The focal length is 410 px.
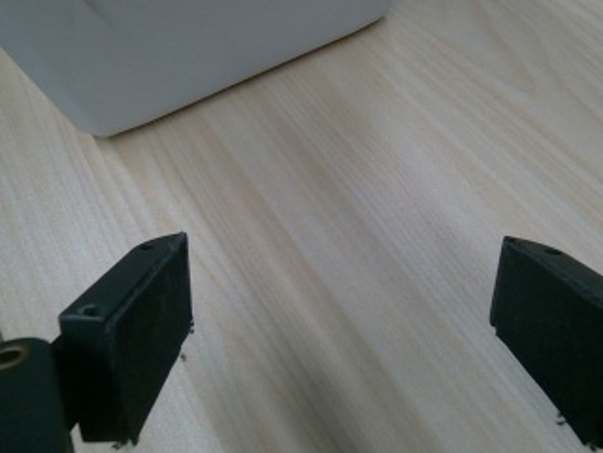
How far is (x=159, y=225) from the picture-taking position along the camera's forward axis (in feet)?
0.528

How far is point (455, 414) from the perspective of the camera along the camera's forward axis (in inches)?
5.32

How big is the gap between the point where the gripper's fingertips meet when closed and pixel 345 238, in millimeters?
47

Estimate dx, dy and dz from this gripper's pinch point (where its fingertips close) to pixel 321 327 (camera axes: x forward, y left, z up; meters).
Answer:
(0.033, 0.002, -0.027)

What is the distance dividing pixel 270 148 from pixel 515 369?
125mm

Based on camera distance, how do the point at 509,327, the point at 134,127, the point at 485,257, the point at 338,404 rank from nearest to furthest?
the point at 509,327, the point at 338,404, the point at 485,257, the point at 134,127

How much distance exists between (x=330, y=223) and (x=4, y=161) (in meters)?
0.141

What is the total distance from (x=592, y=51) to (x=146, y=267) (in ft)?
0.743

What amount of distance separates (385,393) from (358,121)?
0.111 metres

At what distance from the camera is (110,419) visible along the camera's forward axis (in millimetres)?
67

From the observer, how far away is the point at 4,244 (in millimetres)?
158

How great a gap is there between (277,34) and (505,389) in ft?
0.523

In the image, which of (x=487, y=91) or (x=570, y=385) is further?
(x=487, y=91)

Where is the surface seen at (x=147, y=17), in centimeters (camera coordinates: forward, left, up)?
(13.3, 5.0, 6.8)

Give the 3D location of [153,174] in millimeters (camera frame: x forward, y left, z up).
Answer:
(170, 62, 22)

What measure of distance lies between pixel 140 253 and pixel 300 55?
0.469 ft

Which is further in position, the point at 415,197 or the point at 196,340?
the point at 415,197

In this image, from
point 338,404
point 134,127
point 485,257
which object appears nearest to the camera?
point 338,404

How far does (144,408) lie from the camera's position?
7.4 centimetres

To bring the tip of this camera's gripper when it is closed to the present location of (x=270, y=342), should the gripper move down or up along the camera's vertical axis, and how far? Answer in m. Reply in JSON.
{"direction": "down", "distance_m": 0.032}

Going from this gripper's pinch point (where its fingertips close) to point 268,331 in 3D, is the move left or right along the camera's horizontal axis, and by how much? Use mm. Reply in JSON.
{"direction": "left", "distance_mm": 20}

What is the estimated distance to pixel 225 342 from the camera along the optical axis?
14.4 centimetres

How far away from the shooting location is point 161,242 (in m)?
0.091

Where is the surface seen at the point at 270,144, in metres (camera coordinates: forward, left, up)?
(0.175, 0.013, 0.035)

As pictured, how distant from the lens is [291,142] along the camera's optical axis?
17.6 centimetres

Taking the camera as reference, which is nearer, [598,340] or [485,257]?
[598,340]

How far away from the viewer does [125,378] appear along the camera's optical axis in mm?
67
